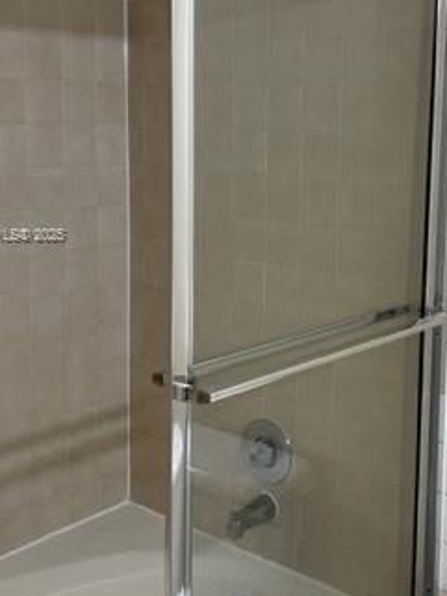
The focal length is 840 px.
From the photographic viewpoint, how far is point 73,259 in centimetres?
225

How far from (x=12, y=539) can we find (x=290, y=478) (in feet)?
3.01

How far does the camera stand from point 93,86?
87.2 inches

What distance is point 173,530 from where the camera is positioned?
4.28 feet

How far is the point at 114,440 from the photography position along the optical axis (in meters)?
2.45

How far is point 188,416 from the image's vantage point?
1.28m

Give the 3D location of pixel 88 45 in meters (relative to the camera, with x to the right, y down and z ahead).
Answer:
(-0.35, -0.66, 2.19)

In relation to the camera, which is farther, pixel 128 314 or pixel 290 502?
pixel 128 314

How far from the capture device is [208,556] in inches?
56.1

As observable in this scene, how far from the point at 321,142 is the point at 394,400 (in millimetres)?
572

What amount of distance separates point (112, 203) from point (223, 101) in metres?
1.09

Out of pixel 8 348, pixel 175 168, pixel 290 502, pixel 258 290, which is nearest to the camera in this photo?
pixel 175 168

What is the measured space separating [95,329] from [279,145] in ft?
3.48

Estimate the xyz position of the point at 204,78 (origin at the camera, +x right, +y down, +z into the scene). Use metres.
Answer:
(-0.03, -0.32, 1.21)

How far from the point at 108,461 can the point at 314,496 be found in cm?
89

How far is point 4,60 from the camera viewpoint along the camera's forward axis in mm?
2019

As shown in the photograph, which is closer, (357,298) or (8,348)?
(357,298)

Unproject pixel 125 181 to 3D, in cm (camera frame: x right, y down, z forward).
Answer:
(-27, -33, 234)

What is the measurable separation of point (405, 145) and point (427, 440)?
0.63 meters

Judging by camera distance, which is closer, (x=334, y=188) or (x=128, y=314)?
(x=334, y=188)

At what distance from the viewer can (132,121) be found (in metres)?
2.31

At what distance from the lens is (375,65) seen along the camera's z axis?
1576 millimetres

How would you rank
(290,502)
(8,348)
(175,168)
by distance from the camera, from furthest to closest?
(8,348) > (290,502) > (175,168)
